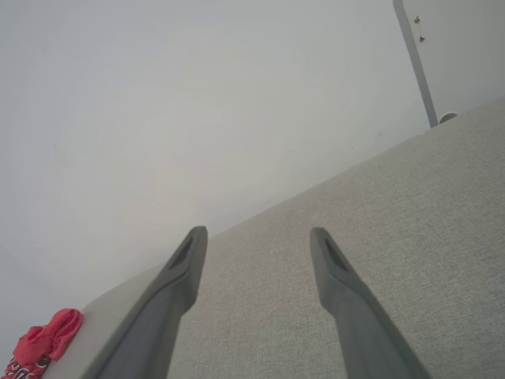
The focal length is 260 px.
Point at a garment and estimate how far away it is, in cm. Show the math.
Pixel: (44, 342)
Edges: (28, 332), (55, 360)
Apparent span = sqrt((55 - 28)**2 + (360 - 332)**2) = 39 px
Actual span ~ 7.2 cm
Distance from the camera = focal length * actual span / apparent span = 260 * 7.2 / 39 = 48.0 cm
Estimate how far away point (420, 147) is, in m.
0.36
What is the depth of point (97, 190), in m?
0.67
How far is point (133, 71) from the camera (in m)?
0.52
